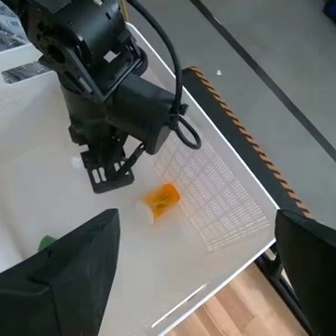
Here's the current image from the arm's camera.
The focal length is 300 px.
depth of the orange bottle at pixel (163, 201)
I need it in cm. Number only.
52.9
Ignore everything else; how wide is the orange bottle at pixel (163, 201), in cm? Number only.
6.0
